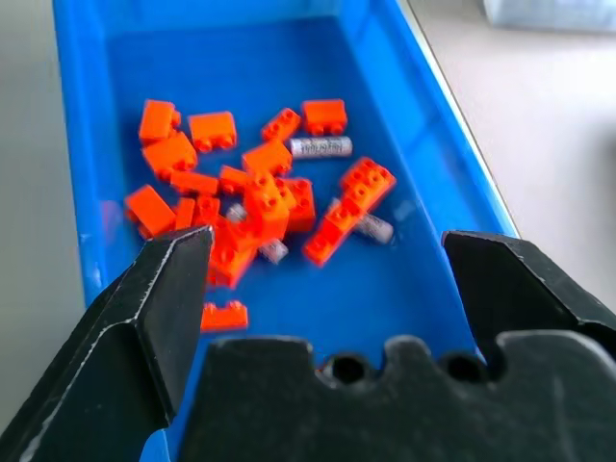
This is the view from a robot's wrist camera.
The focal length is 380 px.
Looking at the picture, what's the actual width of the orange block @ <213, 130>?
~30 mm.
